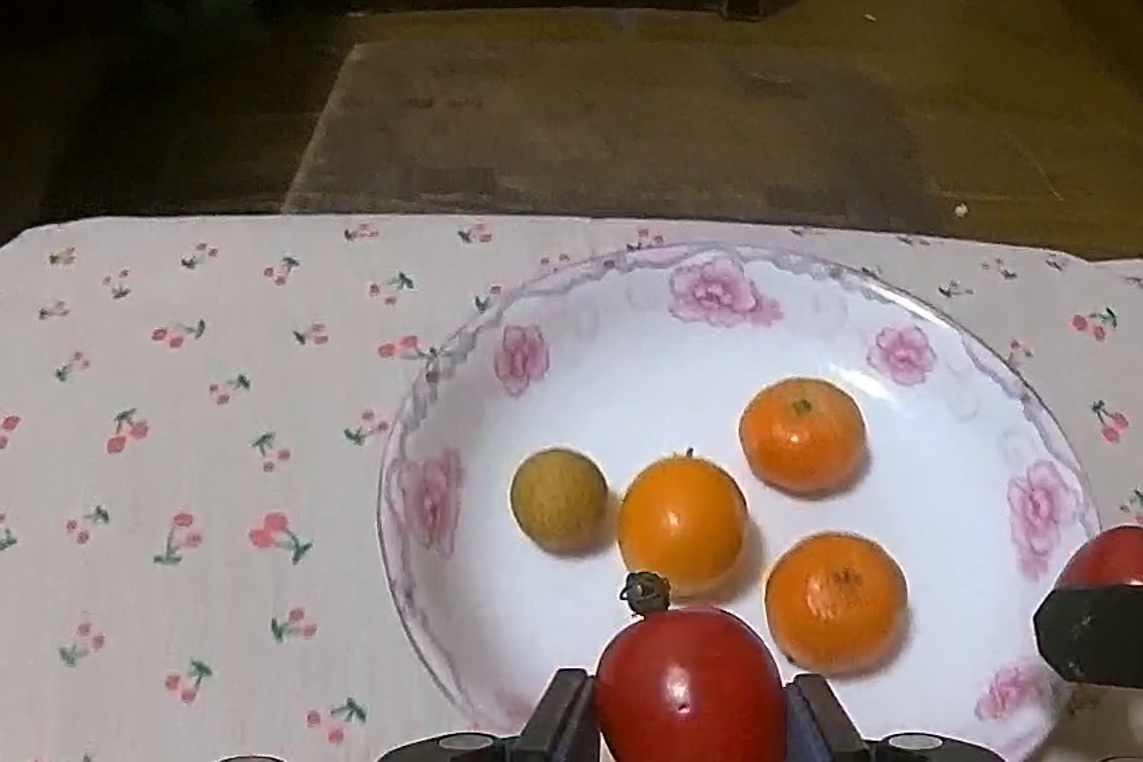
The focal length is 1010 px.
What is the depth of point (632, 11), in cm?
101.6
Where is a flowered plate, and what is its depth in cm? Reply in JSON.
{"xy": [629, 359], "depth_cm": 30.3}
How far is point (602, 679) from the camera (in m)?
0.15
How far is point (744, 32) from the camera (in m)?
1.02
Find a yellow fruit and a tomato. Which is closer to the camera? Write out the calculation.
Yellow fruit: pixel (554, 492), depth ≈ 25.2 cm
Tomato: pixel (688, 691), depth ≈ 14.6 cm
Compare the depths: 14.6 < 25.2
Closer to the camera: tomato
